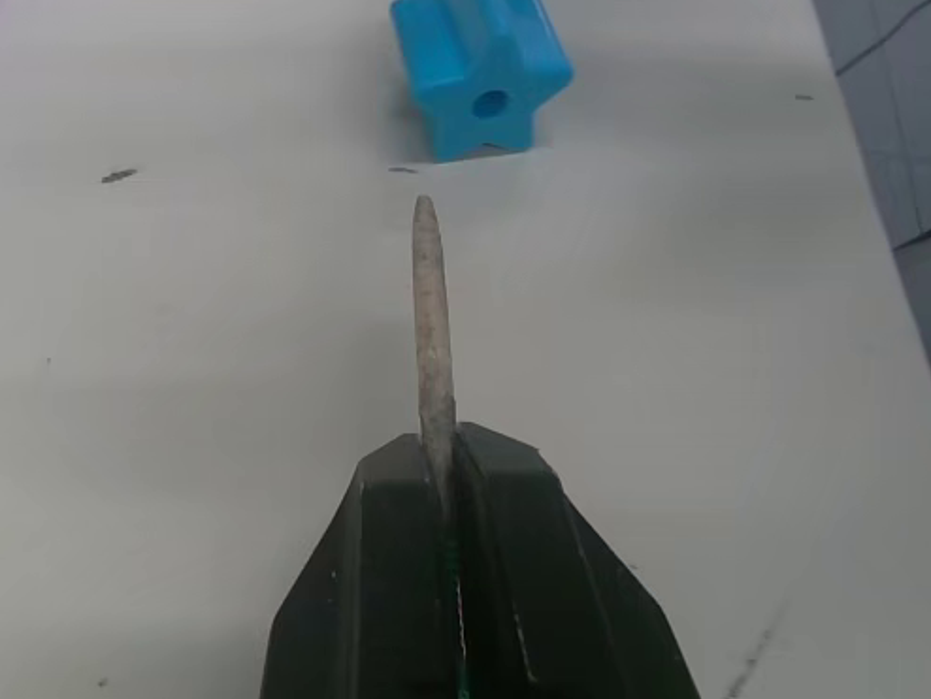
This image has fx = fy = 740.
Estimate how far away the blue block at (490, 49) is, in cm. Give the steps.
True span ≈ 3.1 cm
Endpoints: (408, 81), (551, 26)
Apparent span = √((551 - 408)² + (81 - 26)²) = 153 px
Distance from the camera = focal length × true span / apparent span = 740 × 3.1 / 153 = 15.0 cm
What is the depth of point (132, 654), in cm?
11.8
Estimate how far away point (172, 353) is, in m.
0.145
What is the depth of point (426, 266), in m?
0.121
